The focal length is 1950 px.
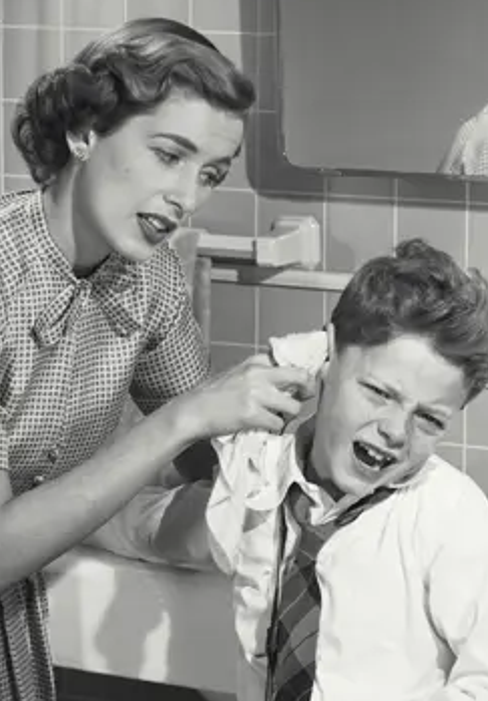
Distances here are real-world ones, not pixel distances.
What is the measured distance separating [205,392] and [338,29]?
3.01 ft

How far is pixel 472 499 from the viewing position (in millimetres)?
1962

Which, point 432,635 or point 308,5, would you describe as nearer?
point 432,635

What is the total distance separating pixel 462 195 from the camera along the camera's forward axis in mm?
2658

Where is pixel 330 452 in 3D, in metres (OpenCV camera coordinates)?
(0.09, 0.10, 1.98)

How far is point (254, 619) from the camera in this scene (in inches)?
79.5

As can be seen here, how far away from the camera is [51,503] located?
1.85 m

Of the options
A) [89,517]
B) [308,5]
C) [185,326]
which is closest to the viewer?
[89,517]

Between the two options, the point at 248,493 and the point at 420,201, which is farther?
the point at 420,201

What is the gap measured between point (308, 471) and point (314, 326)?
31.2 inches

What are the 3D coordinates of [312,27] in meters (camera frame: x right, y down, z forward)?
(0.09, -0.44, 2.64)

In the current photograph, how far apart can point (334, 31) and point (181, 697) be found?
3.53ft

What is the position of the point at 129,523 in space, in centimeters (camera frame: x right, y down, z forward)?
(-14, 22, 247)

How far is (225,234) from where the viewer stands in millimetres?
2821

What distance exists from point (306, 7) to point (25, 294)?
2.74 ft

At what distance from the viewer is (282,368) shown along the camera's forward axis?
6.14 ft

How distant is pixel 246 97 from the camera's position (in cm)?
193

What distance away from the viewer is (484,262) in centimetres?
267

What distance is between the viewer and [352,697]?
1939 mm

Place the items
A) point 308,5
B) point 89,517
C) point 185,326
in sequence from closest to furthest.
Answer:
1. point 89,517
2. point 185,326
3. point 308,5

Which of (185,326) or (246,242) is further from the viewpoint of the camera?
(246,242)

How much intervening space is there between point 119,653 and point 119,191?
729mm

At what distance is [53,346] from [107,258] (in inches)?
4.6
